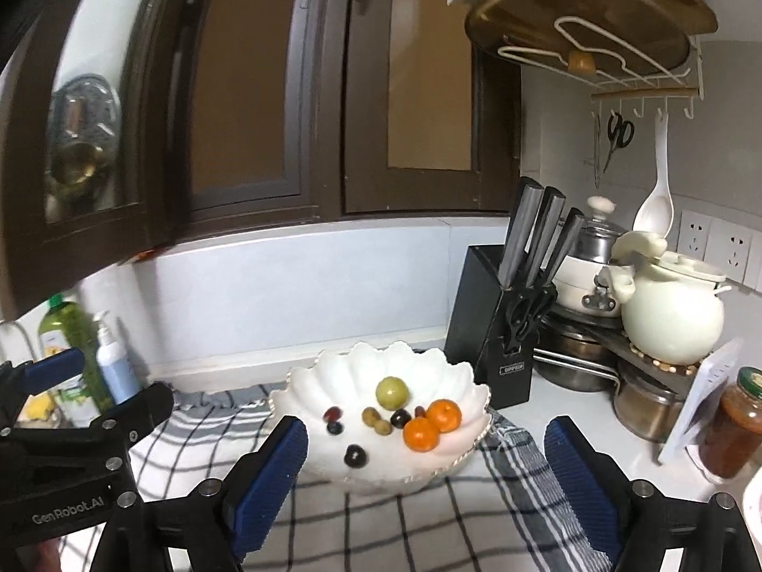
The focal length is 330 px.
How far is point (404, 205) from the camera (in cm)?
57.2
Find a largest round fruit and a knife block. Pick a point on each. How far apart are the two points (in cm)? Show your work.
Largest round fruit: at (392, 391), depth ≈ 45.4 cm
Knife block: at (483, 320), depth ≈ 43.7 cm
Difference across the image ≈ 15.8 cm
Depth difference = 45.4 − 43.7 = 1.7 cm
Distance = √(difference across the image² + depth difference²) = √(15.8² + 1.7²) = 15.9 cm
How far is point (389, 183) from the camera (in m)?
0.547
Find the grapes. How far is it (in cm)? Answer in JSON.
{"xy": [356, 457], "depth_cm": 36.3}
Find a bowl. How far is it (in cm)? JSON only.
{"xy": [336, 385], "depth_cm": 48.8}
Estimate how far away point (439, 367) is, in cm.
49.9
